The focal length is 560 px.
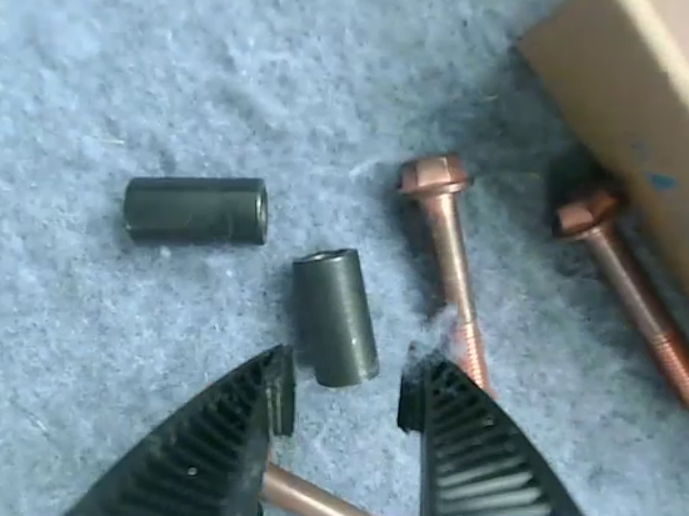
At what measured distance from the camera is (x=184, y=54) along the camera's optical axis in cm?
15.0

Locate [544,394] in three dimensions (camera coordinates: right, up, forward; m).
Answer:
(0.058, -0.040, 0.165)

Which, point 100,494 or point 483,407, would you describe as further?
point 483,407

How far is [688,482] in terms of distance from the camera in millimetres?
169

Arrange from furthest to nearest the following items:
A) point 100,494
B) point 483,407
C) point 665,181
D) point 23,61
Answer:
1. point 23,61
2. point 665,181
3. point 483,407
4. point 100,494

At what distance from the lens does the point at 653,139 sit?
12.2 centimetres

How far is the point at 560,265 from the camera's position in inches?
6.30

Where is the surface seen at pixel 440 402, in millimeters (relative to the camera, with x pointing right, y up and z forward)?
(18, -27, 106)

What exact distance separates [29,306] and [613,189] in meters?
0.161

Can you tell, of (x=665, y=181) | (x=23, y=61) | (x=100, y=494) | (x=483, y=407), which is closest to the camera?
(x=100, y=494)

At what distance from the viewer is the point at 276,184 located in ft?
0.509

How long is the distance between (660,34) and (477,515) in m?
0.088

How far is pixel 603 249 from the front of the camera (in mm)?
150

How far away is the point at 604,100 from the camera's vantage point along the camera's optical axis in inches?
5.08

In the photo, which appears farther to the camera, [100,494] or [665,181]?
[665,181]

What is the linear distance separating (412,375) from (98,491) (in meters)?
0.062

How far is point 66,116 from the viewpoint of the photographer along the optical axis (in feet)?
0.496

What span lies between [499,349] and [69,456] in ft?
0.419

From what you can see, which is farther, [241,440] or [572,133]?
[572,133]

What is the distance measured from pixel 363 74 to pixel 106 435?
0.125 metres

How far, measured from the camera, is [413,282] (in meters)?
0.160

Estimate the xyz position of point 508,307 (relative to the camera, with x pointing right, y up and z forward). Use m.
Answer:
(0.047, -0.014, 0.161)

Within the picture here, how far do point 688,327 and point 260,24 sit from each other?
147 millimetres
